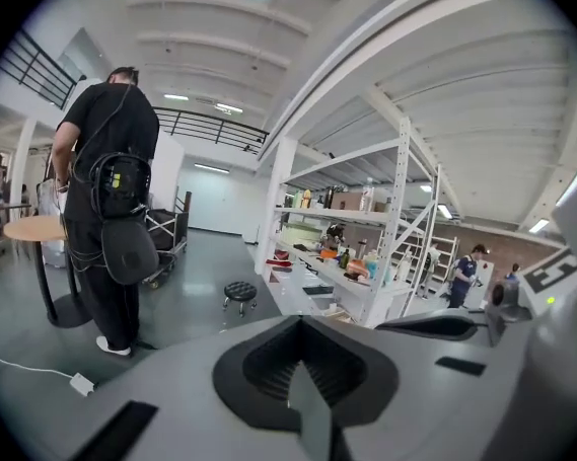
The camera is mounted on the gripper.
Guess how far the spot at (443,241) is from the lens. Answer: 3.61 m
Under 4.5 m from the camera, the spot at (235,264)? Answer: yes
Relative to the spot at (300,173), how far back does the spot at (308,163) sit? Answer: 1.58 m
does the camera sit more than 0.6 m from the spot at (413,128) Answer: yes
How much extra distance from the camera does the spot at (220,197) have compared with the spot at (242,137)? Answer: 0.88 m
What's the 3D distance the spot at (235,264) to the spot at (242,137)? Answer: 3.60 m
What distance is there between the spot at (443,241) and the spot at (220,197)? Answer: 7.59 m
